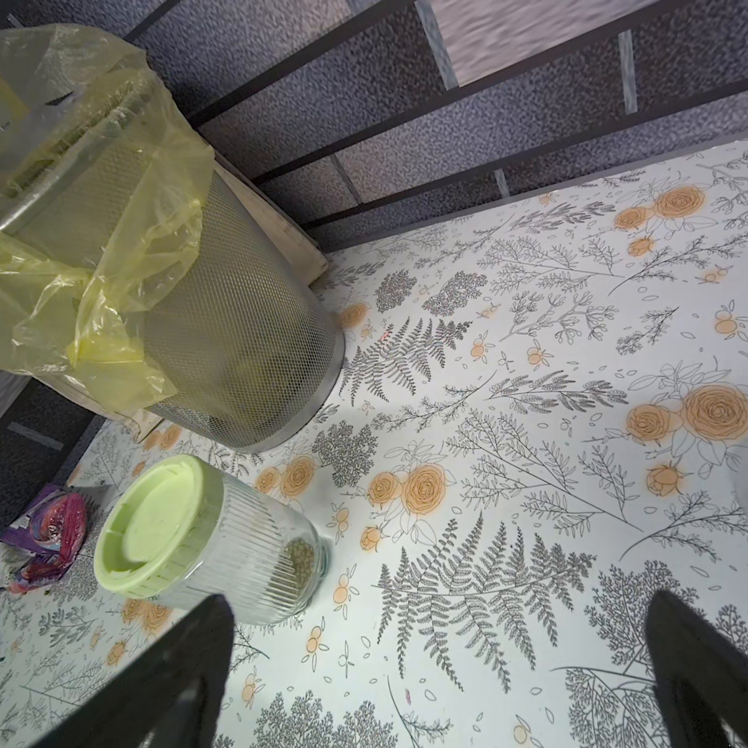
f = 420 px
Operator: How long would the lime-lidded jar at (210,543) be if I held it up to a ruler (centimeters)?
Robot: approx. 14.5 cm
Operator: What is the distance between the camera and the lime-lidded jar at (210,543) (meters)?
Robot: approx. 0.248 m
